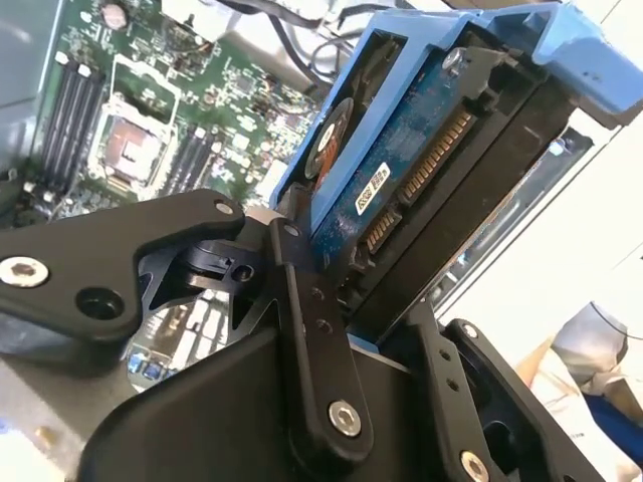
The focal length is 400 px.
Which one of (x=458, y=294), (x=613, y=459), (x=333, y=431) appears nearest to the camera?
(x=333, y=431)

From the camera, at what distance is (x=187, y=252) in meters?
0.095

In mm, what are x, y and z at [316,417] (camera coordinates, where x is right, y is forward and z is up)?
(-1, 61, -27)

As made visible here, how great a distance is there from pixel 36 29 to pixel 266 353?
1.333 ft

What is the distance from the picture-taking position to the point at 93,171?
429 millimetres

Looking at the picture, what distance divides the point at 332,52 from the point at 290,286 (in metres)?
0.352

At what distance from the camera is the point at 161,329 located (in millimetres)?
445

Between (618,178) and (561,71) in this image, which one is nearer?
(561,71)

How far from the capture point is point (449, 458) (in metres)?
0.067

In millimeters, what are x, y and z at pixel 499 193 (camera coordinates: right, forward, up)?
(39, 87, 11)

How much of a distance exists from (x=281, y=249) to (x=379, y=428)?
0.157ft

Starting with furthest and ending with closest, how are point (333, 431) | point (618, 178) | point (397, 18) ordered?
point (618, 178)
point (397, 18)
point (333, 431)

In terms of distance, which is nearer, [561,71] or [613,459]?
[561,71]

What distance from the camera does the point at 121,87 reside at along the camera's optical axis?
38.8 centimetres

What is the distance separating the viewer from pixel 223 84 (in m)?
0.389

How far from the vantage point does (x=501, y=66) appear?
3.24 inches

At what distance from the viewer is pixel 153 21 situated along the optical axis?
0.361 meters

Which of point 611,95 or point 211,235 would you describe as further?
point 211,235

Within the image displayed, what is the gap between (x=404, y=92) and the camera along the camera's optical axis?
0.112 m

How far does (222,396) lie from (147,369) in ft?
1.335

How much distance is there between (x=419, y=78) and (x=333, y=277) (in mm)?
59

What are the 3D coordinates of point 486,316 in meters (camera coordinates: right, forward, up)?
(0.237, 0.568, -0.104)

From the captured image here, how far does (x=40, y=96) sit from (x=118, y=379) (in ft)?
1.448
